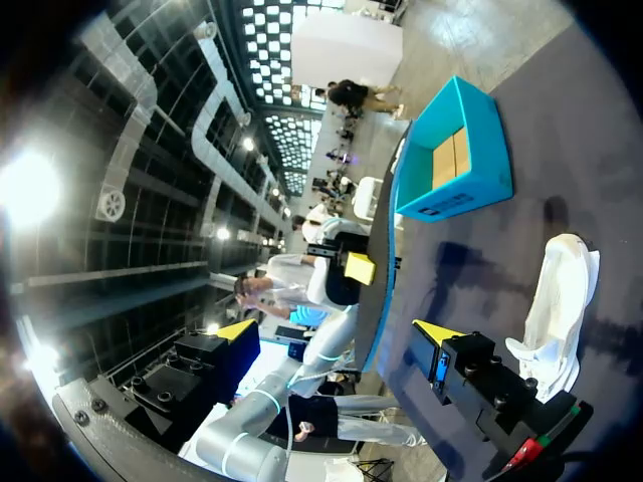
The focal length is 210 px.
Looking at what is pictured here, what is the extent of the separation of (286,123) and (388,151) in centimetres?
479.1

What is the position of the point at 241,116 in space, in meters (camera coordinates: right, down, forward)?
(-3.006, -4.153, 5.344)

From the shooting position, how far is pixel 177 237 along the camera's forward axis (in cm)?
450.3

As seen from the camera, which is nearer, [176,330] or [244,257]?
[176,330]

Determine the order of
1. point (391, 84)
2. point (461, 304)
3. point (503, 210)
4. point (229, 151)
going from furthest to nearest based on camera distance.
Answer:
point (229, 151) > point (391, 84) > point (461, 304) > point (503, 210)

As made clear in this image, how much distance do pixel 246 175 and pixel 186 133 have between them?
3.133 m

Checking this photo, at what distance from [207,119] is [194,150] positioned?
874 millimetres

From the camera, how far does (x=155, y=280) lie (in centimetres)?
386.9

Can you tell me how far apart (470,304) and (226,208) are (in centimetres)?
712.1

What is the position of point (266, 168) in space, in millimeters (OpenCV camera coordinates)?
(-2641, -3015, 7409)

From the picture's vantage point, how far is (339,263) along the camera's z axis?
30.0 centimetres

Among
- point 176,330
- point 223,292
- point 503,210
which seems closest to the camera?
point 503,210

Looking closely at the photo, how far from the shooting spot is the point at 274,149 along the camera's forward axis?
7297 mm

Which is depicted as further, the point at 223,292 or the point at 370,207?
the point at 223,292

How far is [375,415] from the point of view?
1.964 meters

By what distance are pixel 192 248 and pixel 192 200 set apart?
55.92 inches

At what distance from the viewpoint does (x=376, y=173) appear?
416.0cm

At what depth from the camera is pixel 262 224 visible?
777.3 cm

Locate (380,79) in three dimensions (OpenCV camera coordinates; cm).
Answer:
(118.0, -443.9, 423.6)

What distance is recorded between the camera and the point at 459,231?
509mm

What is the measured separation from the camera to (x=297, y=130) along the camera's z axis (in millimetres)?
6737

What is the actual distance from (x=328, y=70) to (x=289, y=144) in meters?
3.392

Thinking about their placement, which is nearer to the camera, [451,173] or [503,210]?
[503,210]
